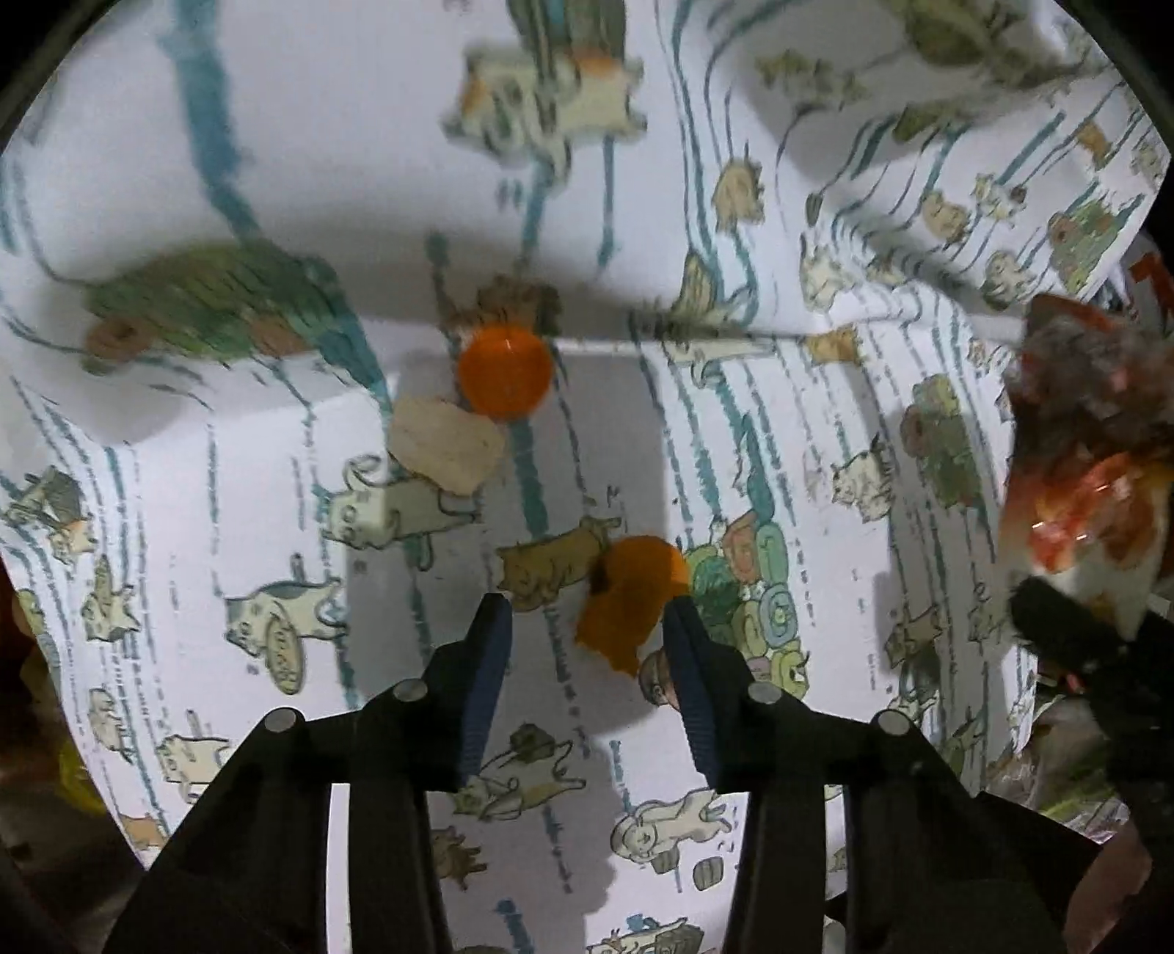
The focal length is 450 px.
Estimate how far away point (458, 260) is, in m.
0.067
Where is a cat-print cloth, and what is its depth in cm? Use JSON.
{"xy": [844, 441], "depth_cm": 16.8}
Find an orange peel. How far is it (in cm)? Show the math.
Position in the image: (632, 595)
Edge pixels: (594, 652), (665, 541)
Size in the image = √((665 − 594)² + (652 − 541)²) = 132 px
Real size ≈ 4.2 cm
Depth = focal length × real size / size in the image = 450 × 4.2 / 132 = 14.3 cm
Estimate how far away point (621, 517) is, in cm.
14.7
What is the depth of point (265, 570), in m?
0.125
